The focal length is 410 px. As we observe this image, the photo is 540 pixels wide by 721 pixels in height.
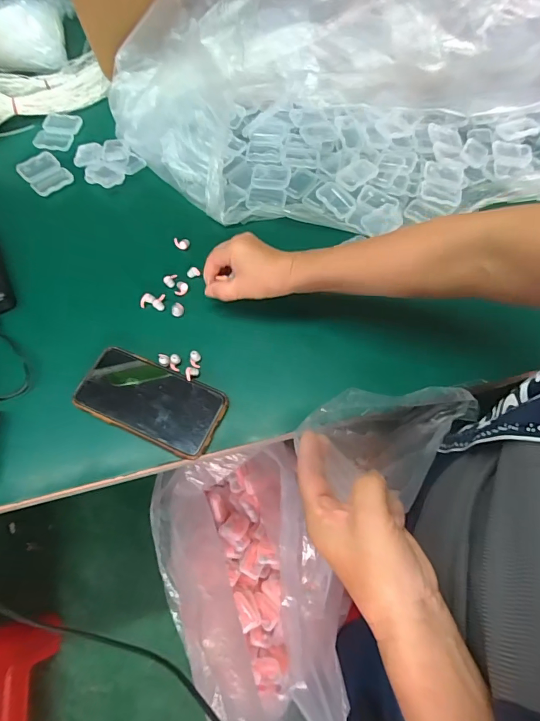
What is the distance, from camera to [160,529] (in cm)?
47.6

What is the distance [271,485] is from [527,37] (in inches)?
33.24

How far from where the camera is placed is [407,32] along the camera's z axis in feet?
2.16

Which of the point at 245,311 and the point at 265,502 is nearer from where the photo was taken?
the point at 245,311

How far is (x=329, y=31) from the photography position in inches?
24.88

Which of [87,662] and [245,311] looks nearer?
[245,311]

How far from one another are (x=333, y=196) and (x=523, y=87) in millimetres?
354

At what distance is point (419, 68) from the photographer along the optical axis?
0.66 metres

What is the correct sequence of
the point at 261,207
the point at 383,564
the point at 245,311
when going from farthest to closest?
the point at 261,207
the point at 245,311
the point at 383,564

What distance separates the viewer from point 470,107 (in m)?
0.62

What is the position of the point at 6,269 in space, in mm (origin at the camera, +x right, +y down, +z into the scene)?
(-336, -116, 524)

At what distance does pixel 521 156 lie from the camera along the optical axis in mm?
616

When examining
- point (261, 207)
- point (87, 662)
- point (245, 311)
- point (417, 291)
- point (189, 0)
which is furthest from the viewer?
point (87, 662)

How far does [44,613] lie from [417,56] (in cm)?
133.3

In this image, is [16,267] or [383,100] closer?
[16,267]

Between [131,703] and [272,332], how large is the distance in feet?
3.10

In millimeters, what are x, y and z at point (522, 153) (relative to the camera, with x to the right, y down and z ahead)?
(378, -310, 620)

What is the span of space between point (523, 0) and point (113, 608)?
54.33 inches

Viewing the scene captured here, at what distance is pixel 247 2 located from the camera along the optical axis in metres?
0.61

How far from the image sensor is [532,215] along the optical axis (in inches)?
12.66

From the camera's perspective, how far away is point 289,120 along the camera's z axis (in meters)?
0.66

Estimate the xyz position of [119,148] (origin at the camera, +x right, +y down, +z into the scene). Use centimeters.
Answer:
(-22.5, -31.8, 61.7)
